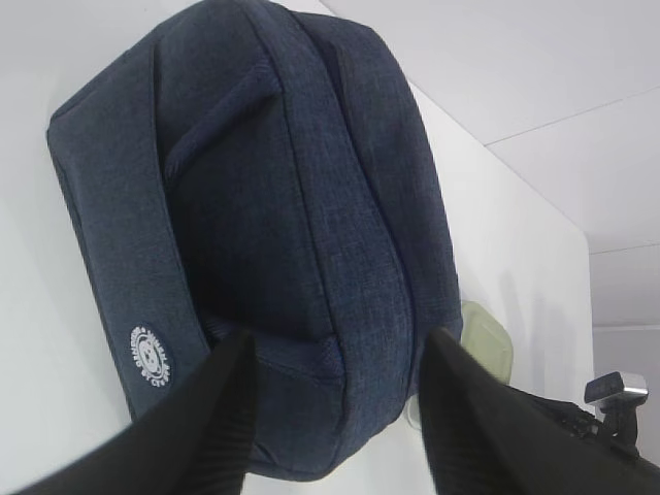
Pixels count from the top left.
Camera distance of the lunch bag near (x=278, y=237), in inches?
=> 7.9
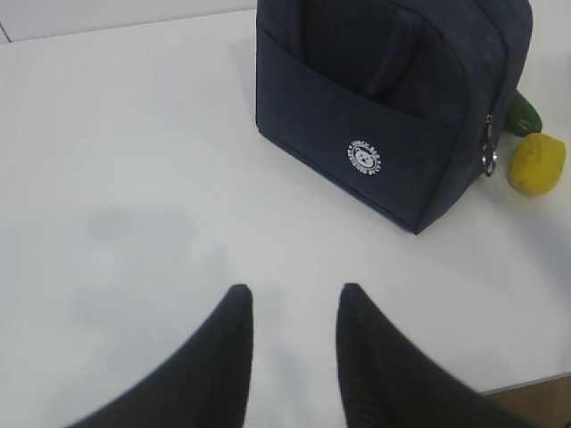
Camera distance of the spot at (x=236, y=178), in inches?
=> 17.7
